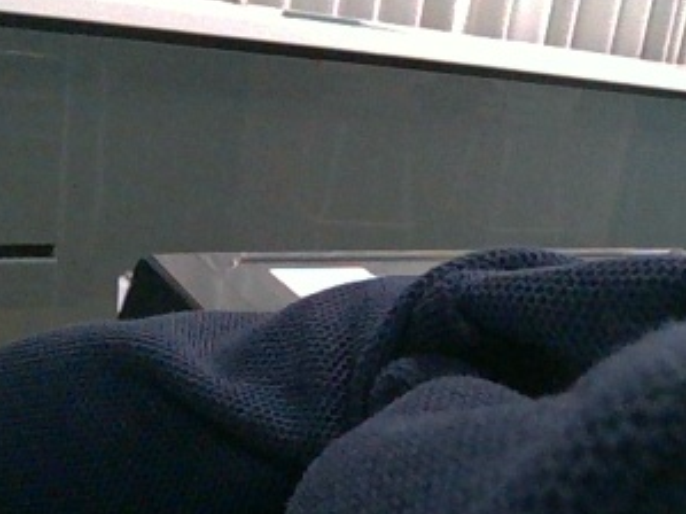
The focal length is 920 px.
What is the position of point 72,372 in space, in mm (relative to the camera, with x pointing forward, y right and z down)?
(101, -30, 13)

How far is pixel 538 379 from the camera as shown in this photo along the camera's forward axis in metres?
0.084

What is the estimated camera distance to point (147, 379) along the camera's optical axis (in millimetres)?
97

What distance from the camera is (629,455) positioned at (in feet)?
0.189

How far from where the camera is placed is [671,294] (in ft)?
0.253

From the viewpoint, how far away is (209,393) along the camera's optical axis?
94 millimetres

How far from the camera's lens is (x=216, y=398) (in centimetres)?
9.4

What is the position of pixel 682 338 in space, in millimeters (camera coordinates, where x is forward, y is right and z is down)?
(63, 23, 6)

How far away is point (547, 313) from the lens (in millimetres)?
82

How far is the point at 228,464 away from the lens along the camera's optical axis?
9.4cm

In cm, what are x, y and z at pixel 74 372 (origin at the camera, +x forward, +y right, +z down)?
(10.1, -2.9, 1.3)

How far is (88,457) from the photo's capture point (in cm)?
9.8
